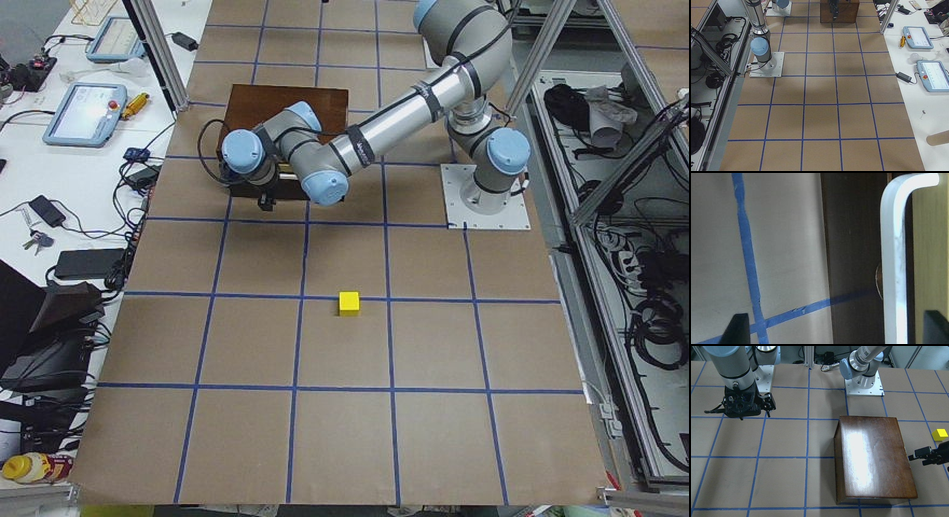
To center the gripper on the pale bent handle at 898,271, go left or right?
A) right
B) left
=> A)
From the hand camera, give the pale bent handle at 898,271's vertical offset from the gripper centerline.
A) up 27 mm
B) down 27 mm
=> A)
